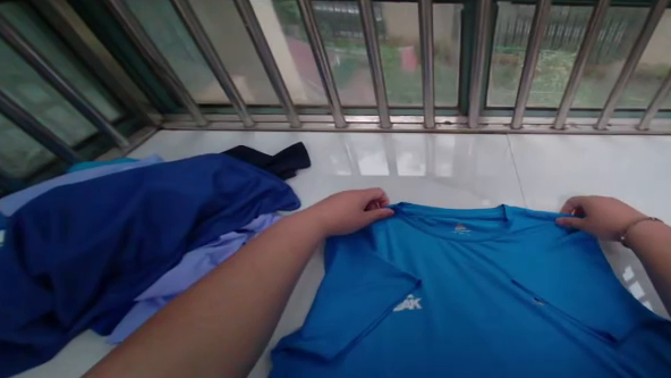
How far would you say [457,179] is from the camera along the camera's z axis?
94.9cm

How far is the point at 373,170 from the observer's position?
3.176 feet

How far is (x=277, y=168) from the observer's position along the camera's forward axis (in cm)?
74.3

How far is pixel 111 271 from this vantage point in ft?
1.716

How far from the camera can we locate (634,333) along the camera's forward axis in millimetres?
364

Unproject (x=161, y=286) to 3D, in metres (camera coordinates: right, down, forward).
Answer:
(-0.201, 0.157, 0.564)

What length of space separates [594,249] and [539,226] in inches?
3.68

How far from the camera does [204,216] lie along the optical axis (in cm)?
60.1

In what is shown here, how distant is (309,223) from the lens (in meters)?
0.474

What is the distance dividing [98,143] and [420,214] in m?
0.682

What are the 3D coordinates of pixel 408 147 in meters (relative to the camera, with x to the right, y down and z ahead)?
(0.174, -0.135, 0.868)

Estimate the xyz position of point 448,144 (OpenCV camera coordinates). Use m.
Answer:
(0.275, -0.146, 0.852)

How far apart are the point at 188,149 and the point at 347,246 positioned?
497 mm

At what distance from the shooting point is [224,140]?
2.906 feet

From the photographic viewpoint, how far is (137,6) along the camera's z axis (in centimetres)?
149.2
